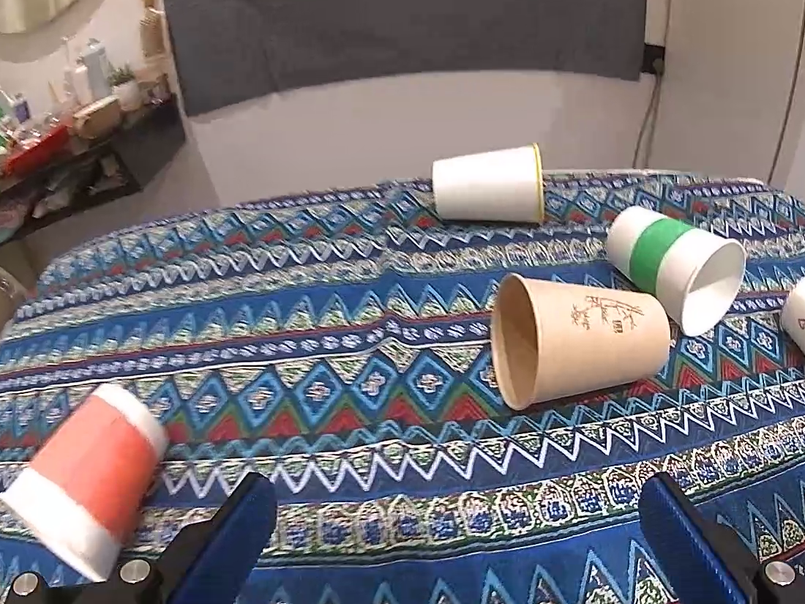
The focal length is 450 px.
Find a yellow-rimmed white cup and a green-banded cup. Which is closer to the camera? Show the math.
Yellow-rimmed white cup: pixel (490, 185), depth ≈ 35.5 cm
Green-banded cup: pixel (673, 266), depth ≈ 26.8 cm
Depths: 26.8 < 35.5
Closer: green-banded cup
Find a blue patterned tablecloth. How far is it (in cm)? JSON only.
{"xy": [384, 328], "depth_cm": 29.0}
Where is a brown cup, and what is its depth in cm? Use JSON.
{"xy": [578, 342], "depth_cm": 21.2}
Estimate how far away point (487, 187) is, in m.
0.357
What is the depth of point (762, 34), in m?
0.594
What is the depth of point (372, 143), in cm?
101.6
